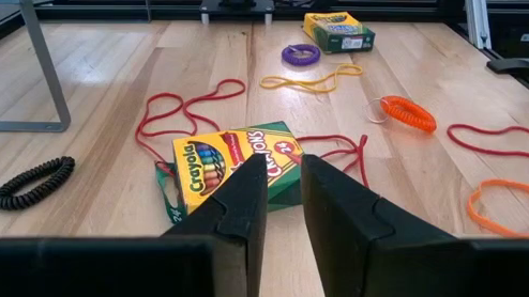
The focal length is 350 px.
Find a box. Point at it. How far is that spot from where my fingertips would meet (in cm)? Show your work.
Where the fingertips would meet: at (285, 173), depth ≈ 11.0 cm
Box: at (339, 34), depth ≈ 47.8 cm
Forward = object depth - fingertip depth = 47.8 - 11.0 = 36.8 cm
Right of the fingertips ≈ 10.9 cm
Down from the fingertips ≈ -12.6 cm
Distance = √(forward² + right² + down²) = √(36.8² + 10.9² + (-12.6)²) = 40.4 cm
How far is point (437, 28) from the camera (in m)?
0.57
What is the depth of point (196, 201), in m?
0.23
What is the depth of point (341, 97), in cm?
38.8
